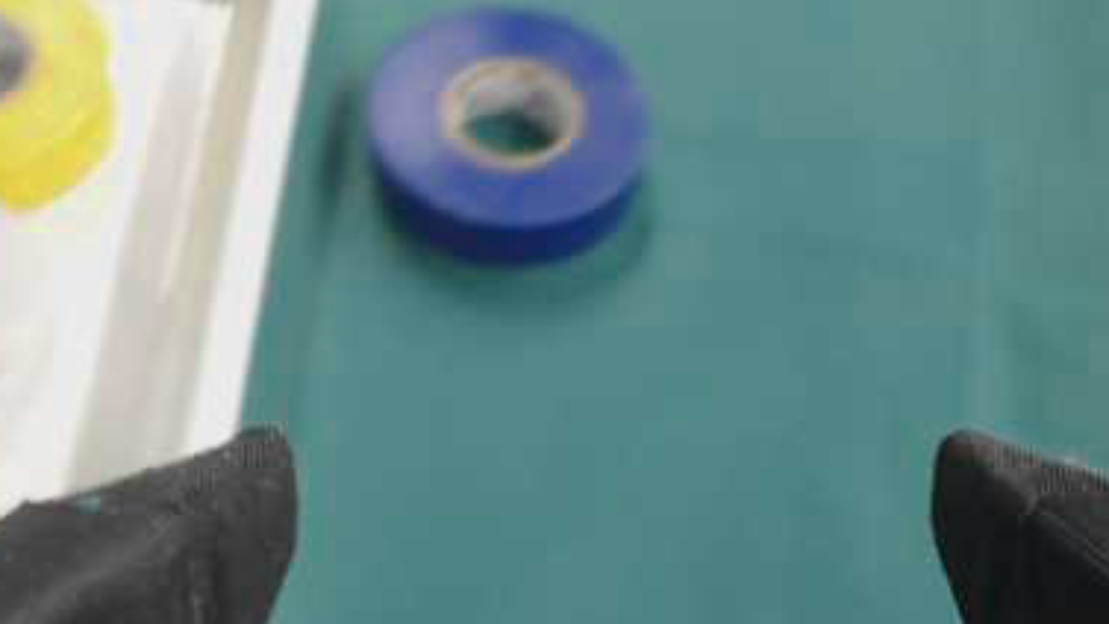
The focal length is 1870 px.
(1) Wider than 20 cm? I mean the blue tape at (504, 207).
Solution: No
